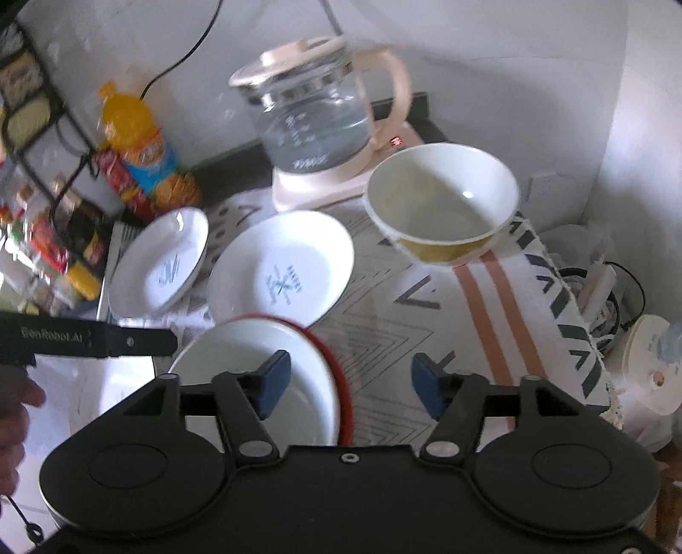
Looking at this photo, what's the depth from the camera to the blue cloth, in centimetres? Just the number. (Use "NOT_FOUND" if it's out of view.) NOT_FOUND
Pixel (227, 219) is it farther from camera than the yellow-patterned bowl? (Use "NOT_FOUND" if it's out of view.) yes
